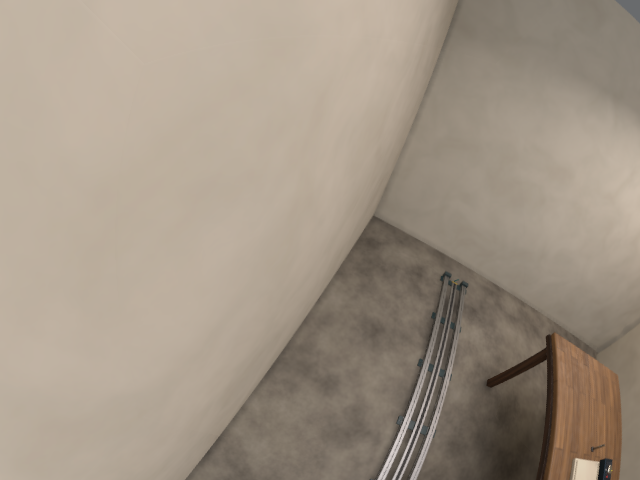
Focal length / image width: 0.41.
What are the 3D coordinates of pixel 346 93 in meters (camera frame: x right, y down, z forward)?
(0.051, -0.283, 0.448)

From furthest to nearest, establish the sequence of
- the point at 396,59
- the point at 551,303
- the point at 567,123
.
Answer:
the point at 551,303
the point at 567,123
the point at 396,59

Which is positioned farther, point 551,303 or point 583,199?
point 551,303

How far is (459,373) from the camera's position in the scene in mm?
1570

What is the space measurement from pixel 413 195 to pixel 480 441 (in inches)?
84.08

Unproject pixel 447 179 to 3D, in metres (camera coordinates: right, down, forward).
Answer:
(1.096, -0.520, 2.018)

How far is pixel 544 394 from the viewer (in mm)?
1458

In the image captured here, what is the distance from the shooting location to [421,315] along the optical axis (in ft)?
6.178

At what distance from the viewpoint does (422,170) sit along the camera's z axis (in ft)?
6.860

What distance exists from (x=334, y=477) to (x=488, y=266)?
90.30 inches

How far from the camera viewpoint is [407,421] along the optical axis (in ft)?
4.128

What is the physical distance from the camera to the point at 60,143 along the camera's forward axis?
93 millimetres

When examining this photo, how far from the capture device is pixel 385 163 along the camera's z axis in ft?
4.937

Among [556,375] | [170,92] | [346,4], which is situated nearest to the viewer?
[170,92]

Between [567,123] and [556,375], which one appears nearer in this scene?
[556,375]

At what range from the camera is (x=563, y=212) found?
1552 millimetres

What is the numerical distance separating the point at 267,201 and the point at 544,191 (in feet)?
7.568

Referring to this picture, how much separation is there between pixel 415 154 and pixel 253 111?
2078 mm

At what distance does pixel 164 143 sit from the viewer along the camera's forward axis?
6.88 inches

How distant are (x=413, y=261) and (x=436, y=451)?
5.285ft

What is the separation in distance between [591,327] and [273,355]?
3637 mm

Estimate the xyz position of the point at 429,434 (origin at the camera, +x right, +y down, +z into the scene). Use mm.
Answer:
(680, 1207, 1203)

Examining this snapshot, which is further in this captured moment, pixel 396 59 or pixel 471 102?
pixel 471 102
